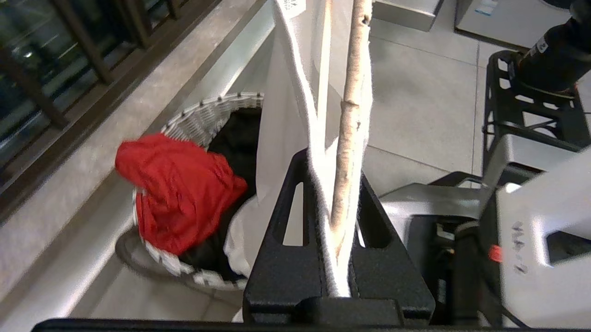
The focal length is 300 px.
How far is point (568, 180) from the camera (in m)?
0.325
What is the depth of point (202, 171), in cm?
49.9
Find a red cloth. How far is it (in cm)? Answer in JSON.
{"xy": [189, 182], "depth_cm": 48.3}
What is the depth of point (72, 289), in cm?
60.2
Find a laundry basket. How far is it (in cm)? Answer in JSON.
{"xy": [195, 125], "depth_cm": 62.9}
